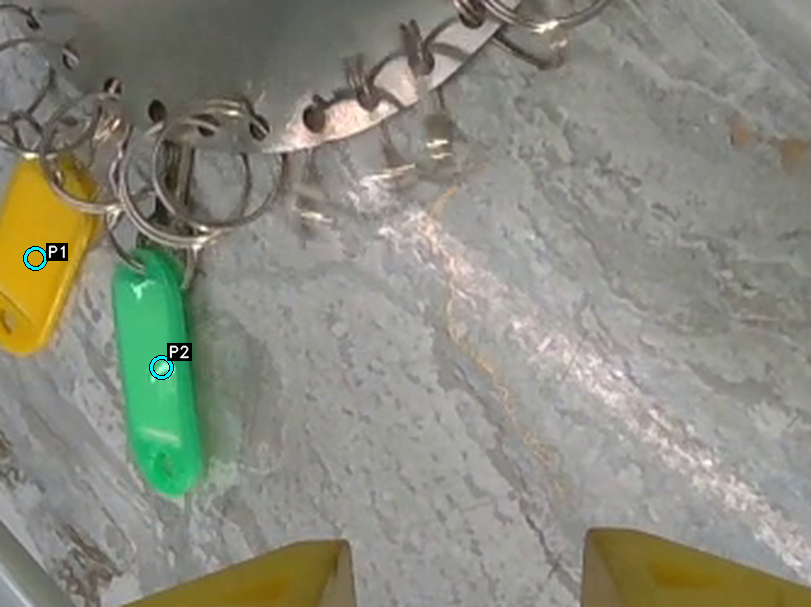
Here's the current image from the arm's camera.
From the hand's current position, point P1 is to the left.
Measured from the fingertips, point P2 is 10.5 cm away.
